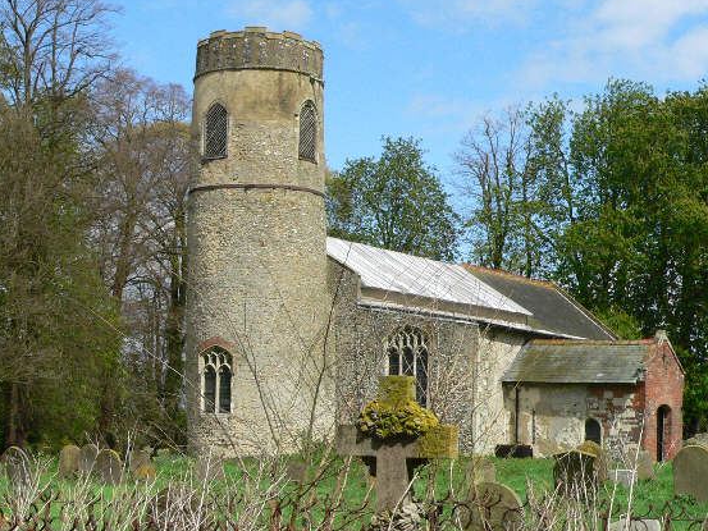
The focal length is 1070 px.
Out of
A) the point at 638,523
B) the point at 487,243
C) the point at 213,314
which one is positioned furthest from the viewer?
the point at 487,243

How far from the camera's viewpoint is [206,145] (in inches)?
1055

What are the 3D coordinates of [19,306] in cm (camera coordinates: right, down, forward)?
(-778, 96, 2485)

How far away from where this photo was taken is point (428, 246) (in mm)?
44274

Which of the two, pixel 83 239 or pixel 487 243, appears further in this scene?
pixel 487 243

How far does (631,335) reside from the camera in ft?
123

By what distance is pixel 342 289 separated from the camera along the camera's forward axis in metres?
27.5

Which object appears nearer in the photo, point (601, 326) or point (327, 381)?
point (327, 381)

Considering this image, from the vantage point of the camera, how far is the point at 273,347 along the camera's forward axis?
85.6ft

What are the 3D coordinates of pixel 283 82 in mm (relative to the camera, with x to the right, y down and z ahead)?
(-1730, -4495, 26431)

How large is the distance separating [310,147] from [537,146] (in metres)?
19.1

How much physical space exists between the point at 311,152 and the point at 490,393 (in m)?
7.85

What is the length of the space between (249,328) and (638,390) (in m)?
10.1

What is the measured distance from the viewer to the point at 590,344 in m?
29.0

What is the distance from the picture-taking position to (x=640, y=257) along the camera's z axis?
3720cm

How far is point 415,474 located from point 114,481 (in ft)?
31.1

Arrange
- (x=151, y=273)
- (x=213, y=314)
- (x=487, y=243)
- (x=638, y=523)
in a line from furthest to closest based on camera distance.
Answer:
(x=487, y=243), (x=151, y=273), (x=213, y=314), (x=638, y=523)

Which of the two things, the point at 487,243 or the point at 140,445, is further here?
the point at 487,243

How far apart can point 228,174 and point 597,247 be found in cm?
1665

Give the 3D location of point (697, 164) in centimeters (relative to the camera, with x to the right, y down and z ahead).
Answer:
(1213, -357, 3780)

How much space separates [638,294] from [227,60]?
19.3 m

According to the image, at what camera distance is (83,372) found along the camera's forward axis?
26174 millimetres

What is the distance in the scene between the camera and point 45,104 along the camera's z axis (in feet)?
94.5
